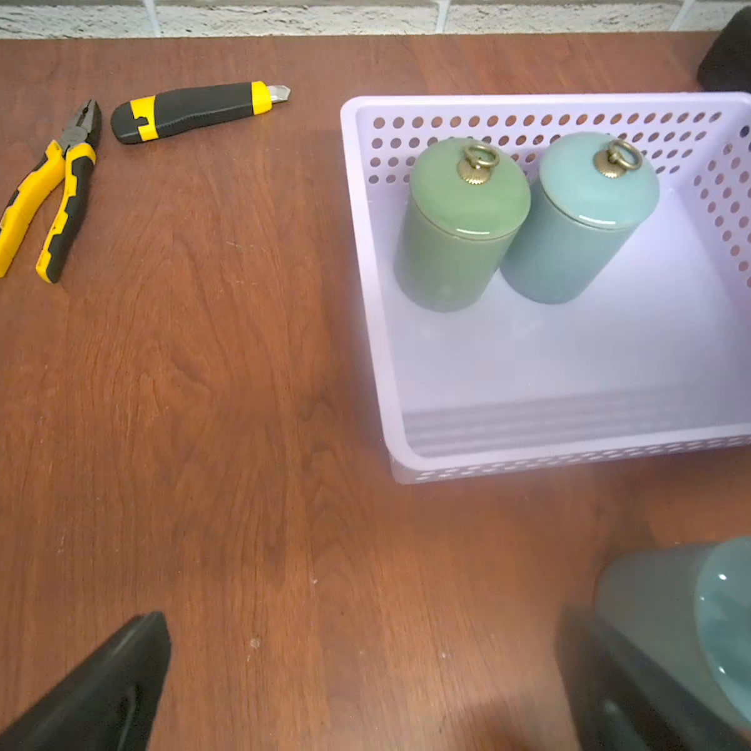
- If this photo were mirrored side-to-side, on which side of centre would the basket seen at (698, 353) be: right or left? Answer in JSON.
- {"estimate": "left"}
- Would turning the camera to the left make the basket seen at (698, 353) drift toward the edge of the frame? Answer in JSON.
- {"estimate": "yes"}
